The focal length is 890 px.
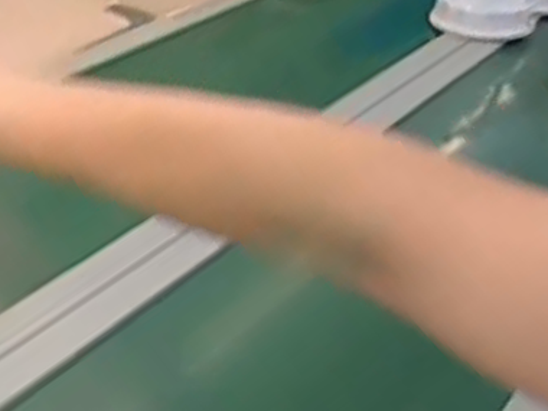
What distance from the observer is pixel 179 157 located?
1.315 feet

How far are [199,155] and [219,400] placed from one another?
0.38 meters

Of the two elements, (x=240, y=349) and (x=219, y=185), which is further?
(x=240, y=349)

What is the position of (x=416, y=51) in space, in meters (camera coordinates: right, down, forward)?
(0.234, -0.254, 1.524)

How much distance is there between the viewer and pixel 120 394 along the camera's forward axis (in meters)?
0.74

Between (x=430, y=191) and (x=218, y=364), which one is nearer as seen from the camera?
(x=430, y=191)

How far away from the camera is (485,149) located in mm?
1493

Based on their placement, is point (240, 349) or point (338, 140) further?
point (240, 349)

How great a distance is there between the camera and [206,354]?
2.357 ft

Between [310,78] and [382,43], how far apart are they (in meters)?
0.23

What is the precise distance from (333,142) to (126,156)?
0.343ft

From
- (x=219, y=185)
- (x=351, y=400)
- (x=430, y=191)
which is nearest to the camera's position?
(x=430, y=191)

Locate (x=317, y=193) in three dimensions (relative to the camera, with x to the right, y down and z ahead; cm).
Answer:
(1.8, -0.5, 36.8)

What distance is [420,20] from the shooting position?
4.930ft

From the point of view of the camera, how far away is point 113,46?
133.2 centimetres

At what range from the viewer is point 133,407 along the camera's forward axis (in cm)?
73.8

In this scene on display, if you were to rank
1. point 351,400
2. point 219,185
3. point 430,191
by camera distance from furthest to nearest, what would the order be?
point 351,400 > point 219,185 > point 430,191

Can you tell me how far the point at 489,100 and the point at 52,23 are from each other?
0.72 metres

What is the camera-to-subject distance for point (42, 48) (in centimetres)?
134.5

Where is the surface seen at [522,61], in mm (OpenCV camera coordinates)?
(390, -225, 1454)

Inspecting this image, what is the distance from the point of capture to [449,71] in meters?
1.53

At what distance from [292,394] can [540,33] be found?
36.63 inches

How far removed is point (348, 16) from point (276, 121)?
131.8 centimetres
